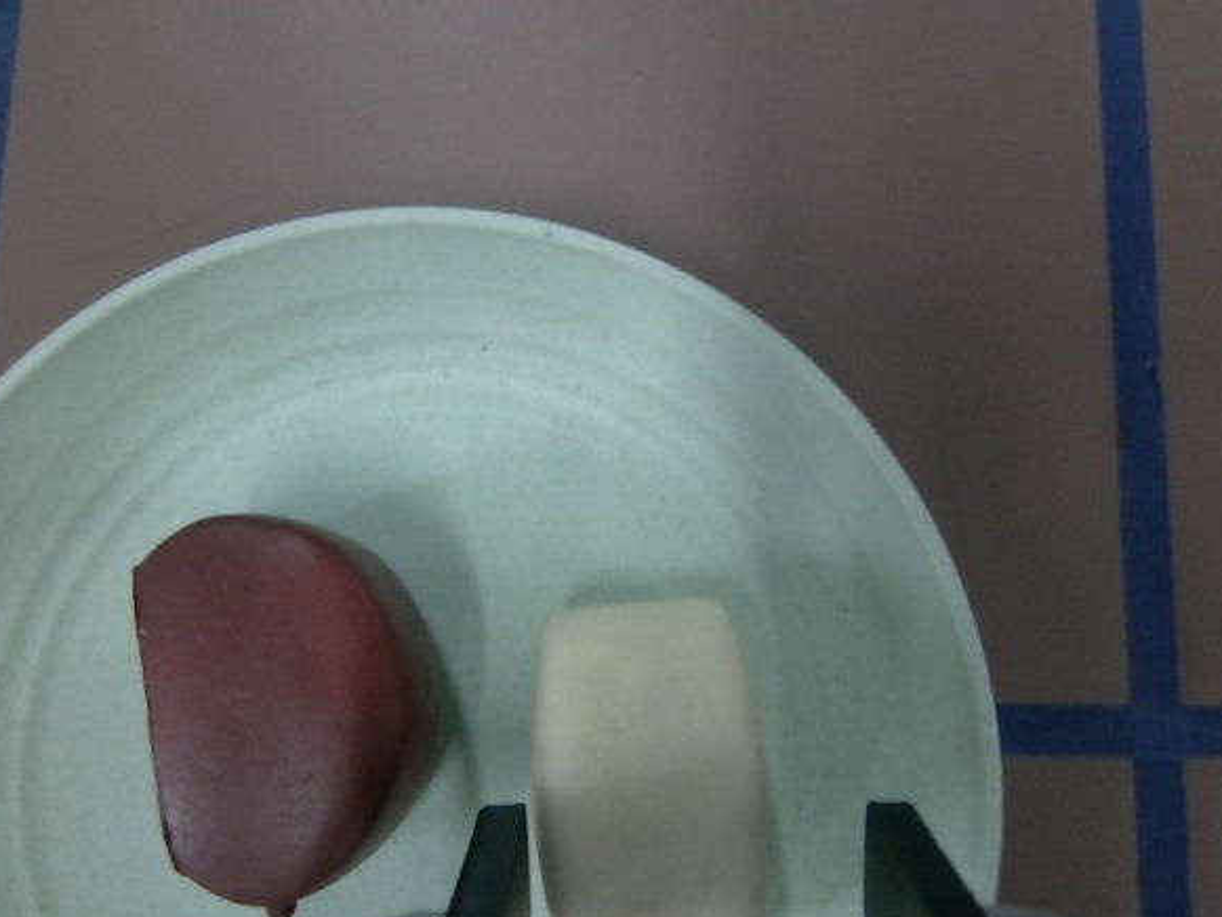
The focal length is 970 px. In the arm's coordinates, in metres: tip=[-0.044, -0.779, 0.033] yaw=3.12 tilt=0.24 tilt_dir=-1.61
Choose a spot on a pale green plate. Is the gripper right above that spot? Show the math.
Pale green plate: pixel (514, 404)
Where the gripper would land: (695, 857)
Gap right in the picture ≈ -0.033 m
Gap up in the picture ≈ 0.081 m
Picture right, in the arm's axes = (cos(yaw), sin(yaw)) = (cos(3.12), sin(3.12)) = (-1.000, 0.022)
Picture up, in the arm's axes = (-sin(yaw), cos(yaw)) = (-0.022, -1.000)
Move = gap right × picture right + gap up × picture up = -0.033 × (-1.000, 0.022) + 0.081 × (-0.022, -1.000) = (0.031, -0.082) m
New position = tip + move = (-0.044, -0.779) + (0.031, -0.082) = (-0.013, -0.861) m
Distance to move = √(0.031² + (-0.082)²) = 0.088 m
Lined up (within 0.02 m)? 0.088 ≥ 0.02, so no
